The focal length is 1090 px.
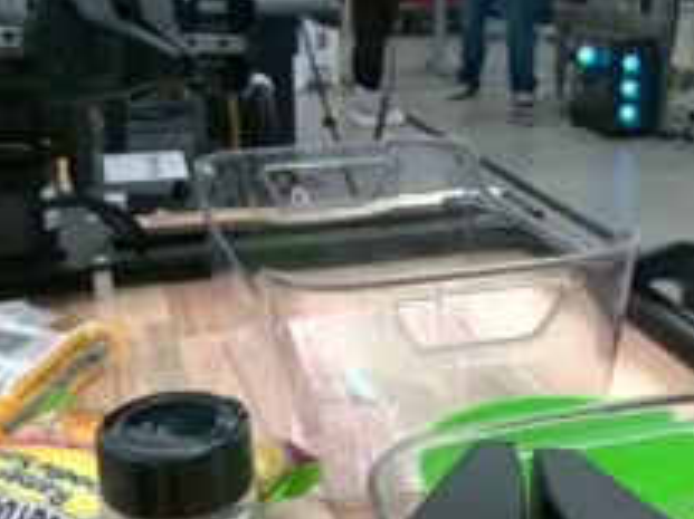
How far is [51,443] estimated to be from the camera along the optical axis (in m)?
0.460

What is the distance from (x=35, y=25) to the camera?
0.544 meters

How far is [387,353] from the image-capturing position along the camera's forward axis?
44.9cm

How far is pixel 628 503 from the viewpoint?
86 millimetres

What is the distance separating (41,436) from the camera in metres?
0.472

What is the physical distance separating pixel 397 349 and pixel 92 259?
357 mm

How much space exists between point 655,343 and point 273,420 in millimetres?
239

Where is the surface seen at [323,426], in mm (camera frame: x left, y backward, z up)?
(9, -475, -74)

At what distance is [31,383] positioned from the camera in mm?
550

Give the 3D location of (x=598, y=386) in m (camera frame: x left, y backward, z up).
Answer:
(-0.119, -0.500, -0.060)

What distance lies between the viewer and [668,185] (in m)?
4.073

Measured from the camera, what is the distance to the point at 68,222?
0.799 m

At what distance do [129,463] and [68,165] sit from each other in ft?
1.660

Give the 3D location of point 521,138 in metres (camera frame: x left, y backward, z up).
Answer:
(-0.778, -4.763, 0.528)

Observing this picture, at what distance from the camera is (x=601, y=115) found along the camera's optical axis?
4.738 metres
